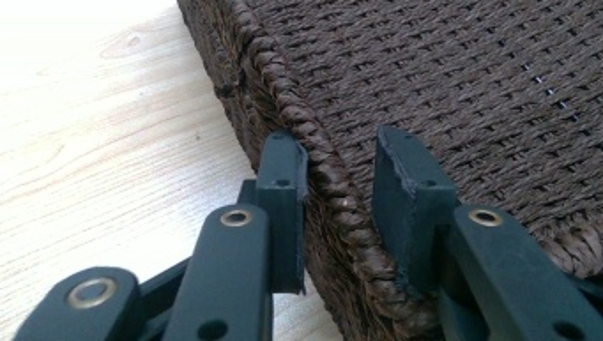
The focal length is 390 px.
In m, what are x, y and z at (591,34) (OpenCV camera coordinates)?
(0.189, -0.089, 0.240)

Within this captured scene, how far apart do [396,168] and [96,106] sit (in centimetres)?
21.3

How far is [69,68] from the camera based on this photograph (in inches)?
9.85

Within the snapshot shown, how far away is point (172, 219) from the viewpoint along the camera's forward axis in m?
0.208

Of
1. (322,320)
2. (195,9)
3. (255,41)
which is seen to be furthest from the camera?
(195,9)

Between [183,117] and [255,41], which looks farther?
[183,117]

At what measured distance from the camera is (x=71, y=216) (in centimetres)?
20.9

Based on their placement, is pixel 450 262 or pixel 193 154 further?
pixel 193 154

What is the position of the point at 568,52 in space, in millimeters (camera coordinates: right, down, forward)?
(168, -74, 233)

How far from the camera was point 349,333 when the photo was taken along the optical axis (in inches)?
6.39

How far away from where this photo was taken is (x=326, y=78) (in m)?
0.222

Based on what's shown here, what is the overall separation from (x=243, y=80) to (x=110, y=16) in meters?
0.162

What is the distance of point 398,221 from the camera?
0.289ft

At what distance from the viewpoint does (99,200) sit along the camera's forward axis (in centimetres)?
21.2

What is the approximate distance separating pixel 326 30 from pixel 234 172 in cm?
10.5

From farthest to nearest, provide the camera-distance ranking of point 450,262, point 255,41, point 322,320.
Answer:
point 322,320, point 255,41, point 450,262

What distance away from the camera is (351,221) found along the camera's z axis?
0.096 m

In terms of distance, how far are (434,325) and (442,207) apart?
27 millimetres

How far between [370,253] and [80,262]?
0.555 feet

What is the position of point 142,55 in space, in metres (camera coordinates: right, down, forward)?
(-0.104, -0.076, 0.255)

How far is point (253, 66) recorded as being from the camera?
145 millimetres

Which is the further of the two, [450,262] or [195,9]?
[195,9]

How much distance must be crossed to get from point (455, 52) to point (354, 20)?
66mm
